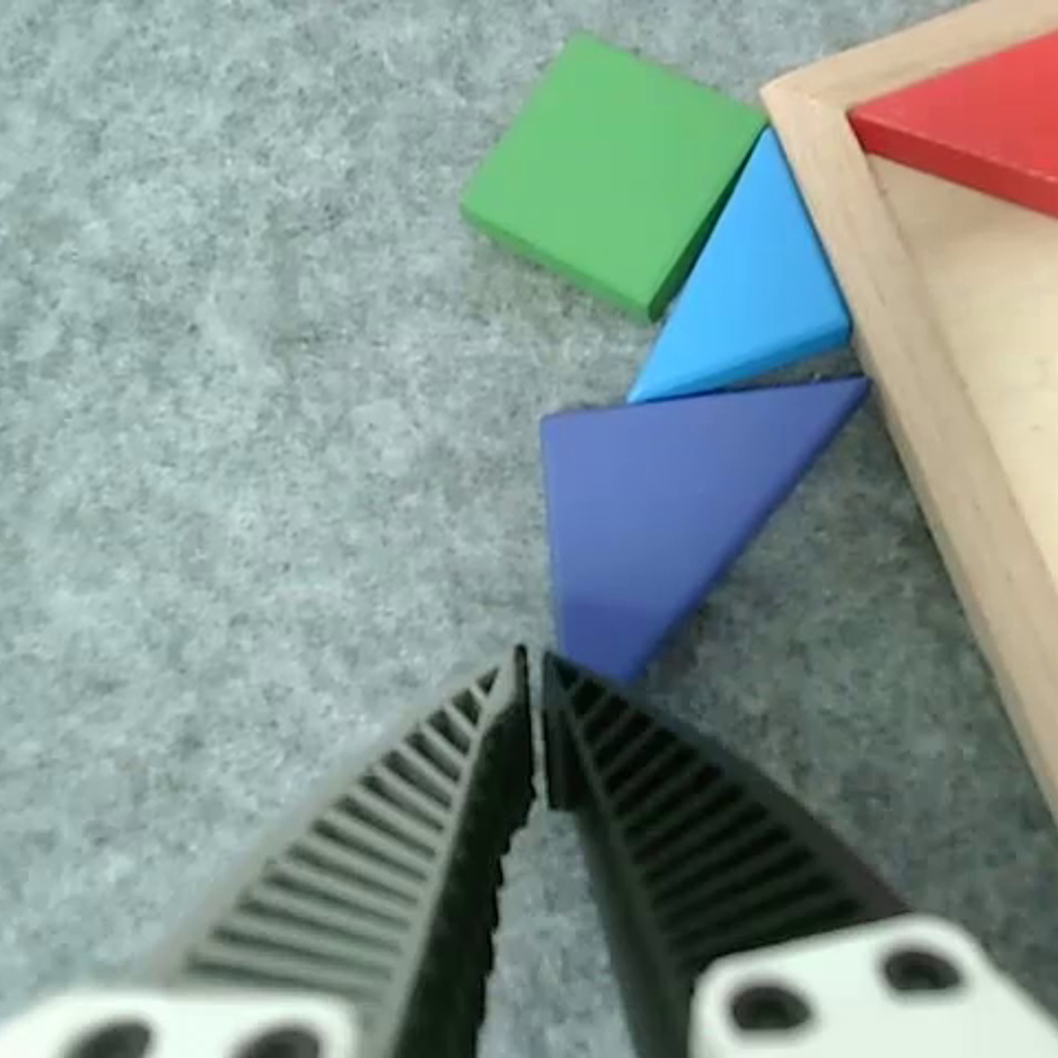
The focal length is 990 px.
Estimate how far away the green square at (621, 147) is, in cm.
15.7
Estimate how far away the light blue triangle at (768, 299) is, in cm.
14.1
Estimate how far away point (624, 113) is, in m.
0.152
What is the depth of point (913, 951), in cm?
7.4
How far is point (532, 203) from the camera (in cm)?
15.1
